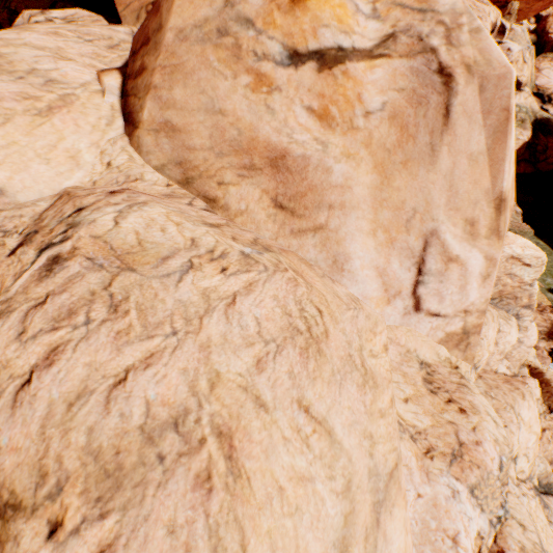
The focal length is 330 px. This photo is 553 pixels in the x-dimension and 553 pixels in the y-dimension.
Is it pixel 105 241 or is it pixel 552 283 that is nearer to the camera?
pixel 105 241

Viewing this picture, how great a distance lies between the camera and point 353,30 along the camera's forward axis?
4.35m

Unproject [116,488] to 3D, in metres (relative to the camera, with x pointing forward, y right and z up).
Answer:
(1.98, -0.91, -1.20)

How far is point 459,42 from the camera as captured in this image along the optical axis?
407 centimetres

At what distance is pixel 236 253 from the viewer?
131 inches

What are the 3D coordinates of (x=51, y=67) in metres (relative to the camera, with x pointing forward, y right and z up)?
(5.69, -3.77, 3.52)

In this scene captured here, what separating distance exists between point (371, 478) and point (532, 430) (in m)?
4.82

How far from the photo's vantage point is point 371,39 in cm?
436

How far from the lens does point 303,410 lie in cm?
249

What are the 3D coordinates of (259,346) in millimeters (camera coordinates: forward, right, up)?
(2730, -128, -563)

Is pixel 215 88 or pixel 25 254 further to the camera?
pixel 215 88

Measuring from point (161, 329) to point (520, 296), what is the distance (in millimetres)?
11413

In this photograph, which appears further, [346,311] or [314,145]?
[314,145]

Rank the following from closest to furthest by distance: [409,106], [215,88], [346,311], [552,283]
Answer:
[346,311]
[409,106]
[215,88]
[552,283]

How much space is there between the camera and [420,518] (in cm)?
326

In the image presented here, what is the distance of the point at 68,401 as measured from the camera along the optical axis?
7.53ft

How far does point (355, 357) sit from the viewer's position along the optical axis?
9.66ft

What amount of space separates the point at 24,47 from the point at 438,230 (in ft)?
24.7

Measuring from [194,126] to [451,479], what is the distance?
17.7 ft

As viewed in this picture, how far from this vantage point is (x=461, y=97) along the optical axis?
13.3 ft

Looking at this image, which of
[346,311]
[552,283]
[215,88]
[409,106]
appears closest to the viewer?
[346,311]

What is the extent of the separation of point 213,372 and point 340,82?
3987 mm

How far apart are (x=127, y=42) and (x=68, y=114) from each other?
11.3 feet
